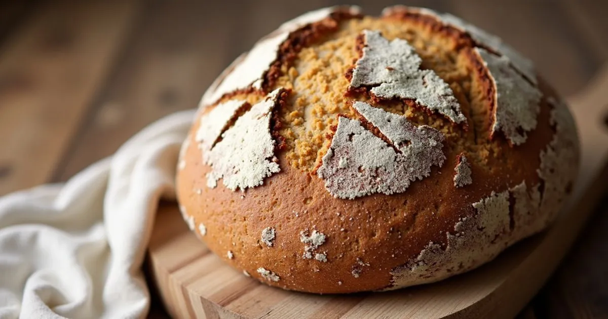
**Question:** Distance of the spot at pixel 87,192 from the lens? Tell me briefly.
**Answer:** Roughly 0.615 m from the viewpoint.

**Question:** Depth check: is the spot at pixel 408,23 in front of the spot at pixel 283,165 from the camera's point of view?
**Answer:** No

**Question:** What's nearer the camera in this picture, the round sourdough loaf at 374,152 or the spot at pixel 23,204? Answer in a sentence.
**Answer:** The nearer one is the round sourdough loaf at 374,152.

